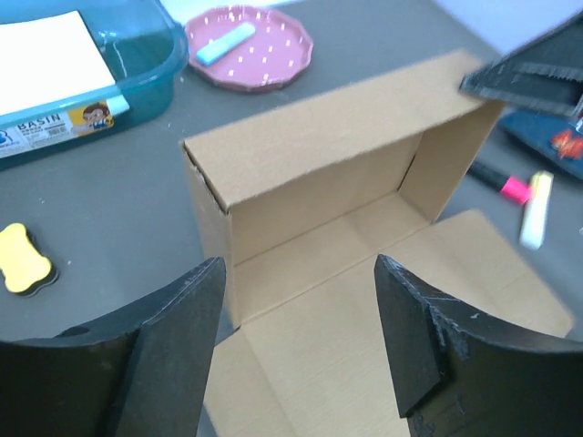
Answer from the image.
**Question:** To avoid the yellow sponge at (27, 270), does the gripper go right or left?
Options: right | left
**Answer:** right

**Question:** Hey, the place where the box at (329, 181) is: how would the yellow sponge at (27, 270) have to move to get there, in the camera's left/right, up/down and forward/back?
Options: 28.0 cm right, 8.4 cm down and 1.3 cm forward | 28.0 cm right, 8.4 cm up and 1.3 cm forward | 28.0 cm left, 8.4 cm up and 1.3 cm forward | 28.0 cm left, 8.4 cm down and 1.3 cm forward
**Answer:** 28.0 cm right, 8.4 cm up and 1.3 cm forward

